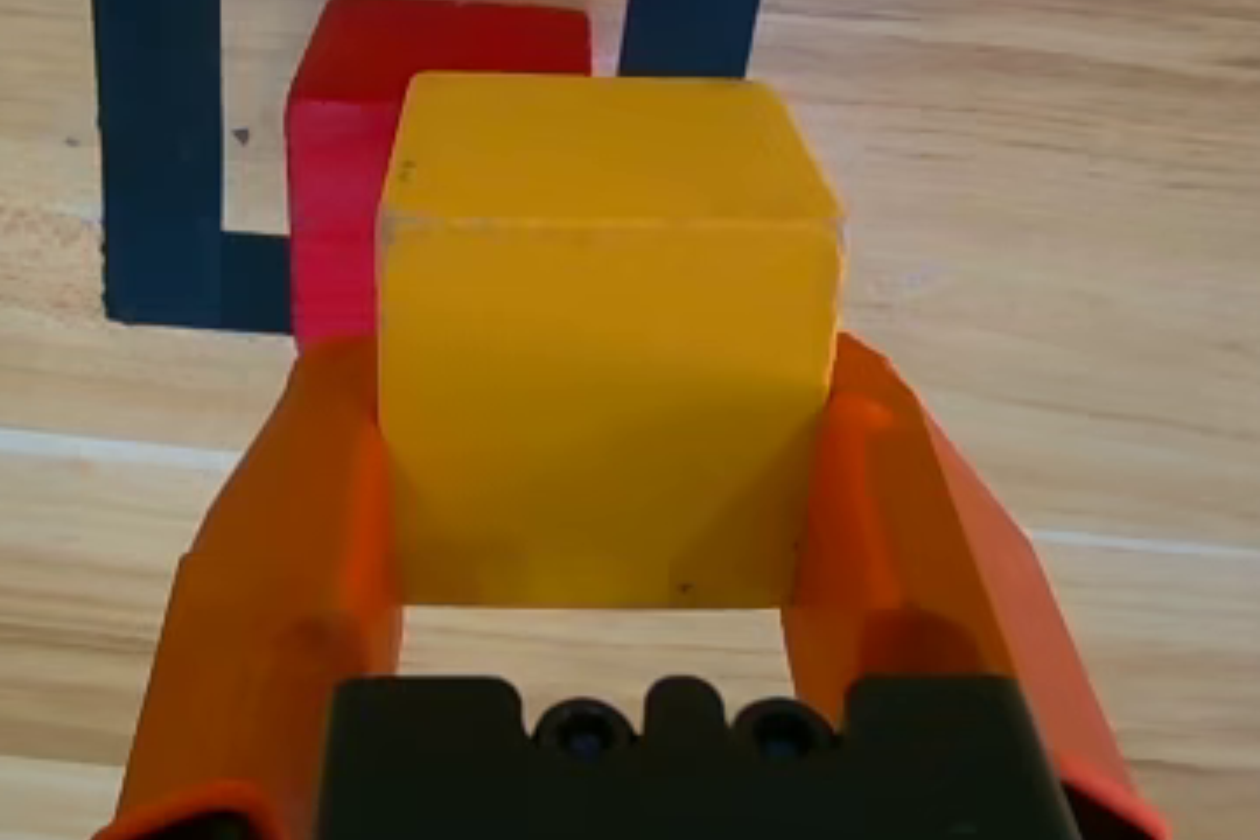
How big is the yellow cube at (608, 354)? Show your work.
True size: about 5.3 cm
Opposite edges: (603, 607), (614, 79)
Size in pixels = sqrt((614 - 603)^2 + (607 - 79)^2) = 528 px
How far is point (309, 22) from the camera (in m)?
0.212
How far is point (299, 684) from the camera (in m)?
0.097
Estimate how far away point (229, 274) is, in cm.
23.6
